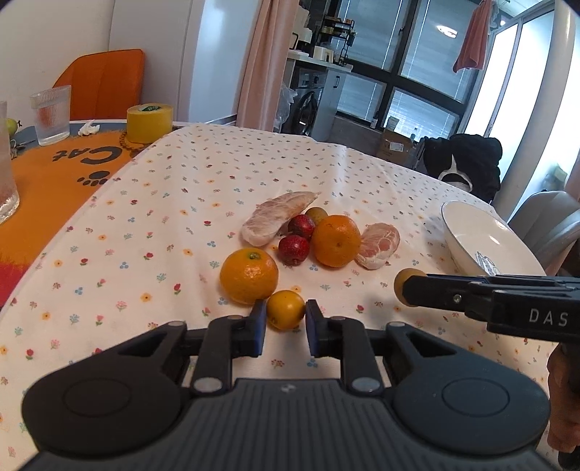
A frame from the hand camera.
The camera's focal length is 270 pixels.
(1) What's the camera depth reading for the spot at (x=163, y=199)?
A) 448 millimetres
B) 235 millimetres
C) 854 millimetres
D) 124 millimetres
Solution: B
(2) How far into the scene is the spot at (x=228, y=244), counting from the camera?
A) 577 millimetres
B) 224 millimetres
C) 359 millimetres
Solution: B
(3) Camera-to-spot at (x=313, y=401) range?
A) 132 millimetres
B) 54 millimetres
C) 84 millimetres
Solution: B
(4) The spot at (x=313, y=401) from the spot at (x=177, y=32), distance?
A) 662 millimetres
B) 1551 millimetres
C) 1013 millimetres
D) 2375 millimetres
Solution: C
